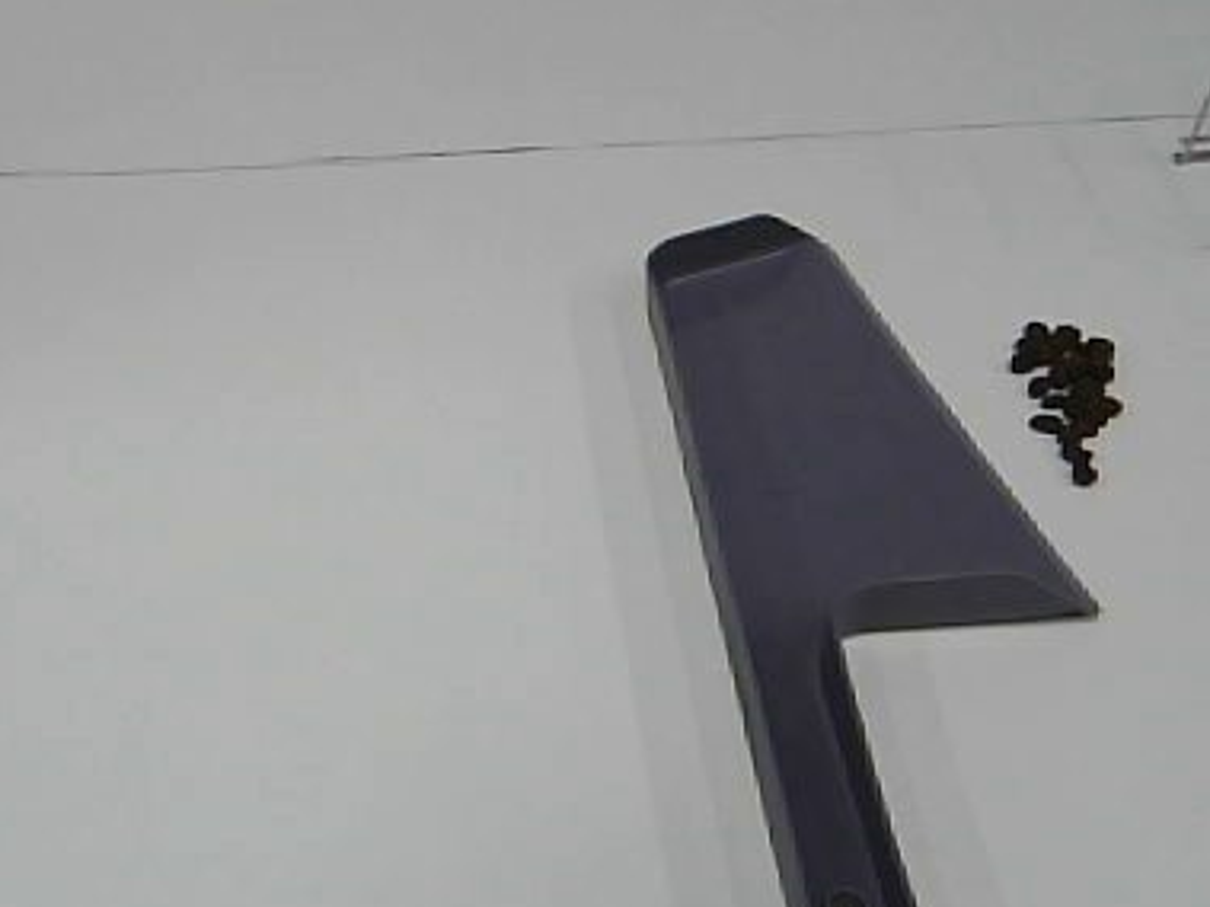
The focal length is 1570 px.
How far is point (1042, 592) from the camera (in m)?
0.472
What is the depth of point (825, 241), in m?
0.618
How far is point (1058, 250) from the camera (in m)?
0.605
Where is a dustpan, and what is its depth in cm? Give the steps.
Position in the image: (844, 531)
Edges: (727, 643), (1063, 564)
Size in the image = sqrt((1063 - 727)**2 + (643 - 564)**2) = 345 px
True size ~ 10.9 cm
Depth = focal length * true size / size in the image = 1570 * 10.9 / 345 = 49.6 cm
